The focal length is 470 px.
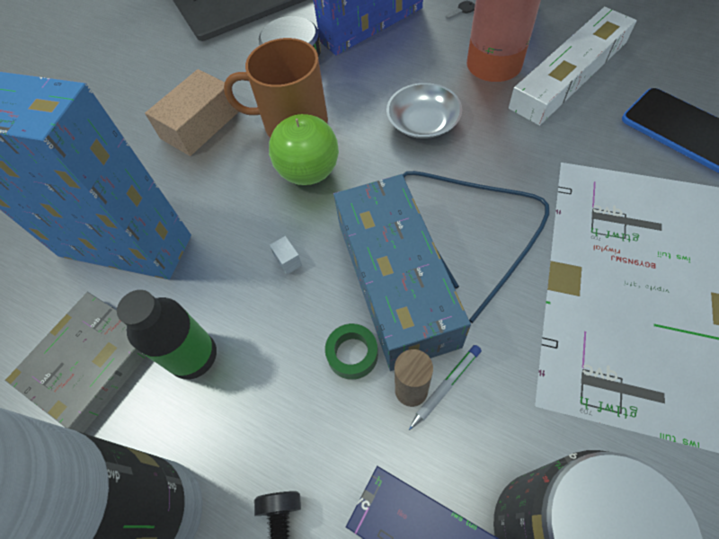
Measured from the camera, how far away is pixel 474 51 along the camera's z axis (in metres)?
0.624

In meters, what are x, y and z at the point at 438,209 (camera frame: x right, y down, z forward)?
(0.090, -0.069, 0.546)

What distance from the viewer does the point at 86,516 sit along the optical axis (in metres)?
0.257

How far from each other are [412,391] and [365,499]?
145mm

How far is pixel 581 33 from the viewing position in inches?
24.52

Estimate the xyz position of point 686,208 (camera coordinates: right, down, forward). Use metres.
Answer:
(0.361, -0.067, 0.524)

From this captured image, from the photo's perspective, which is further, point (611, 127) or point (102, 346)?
point (611, 127)

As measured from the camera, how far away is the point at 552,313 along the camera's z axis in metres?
0.476

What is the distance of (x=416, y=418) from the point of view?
428 millimetres

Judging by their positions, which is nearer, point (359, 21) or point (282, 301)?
point (282, 301)

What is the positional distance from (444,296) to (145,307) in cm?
25.1

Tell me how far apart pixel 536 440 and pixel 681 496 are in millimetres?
163

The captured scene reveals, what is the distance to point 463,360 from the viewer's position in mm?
450

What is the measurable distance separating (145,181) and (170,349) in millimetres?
166

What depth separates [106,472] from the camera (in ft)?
0.924

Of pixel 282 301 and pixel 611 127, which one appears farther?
pixel 611 127

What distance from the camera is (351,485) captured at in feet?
1.354
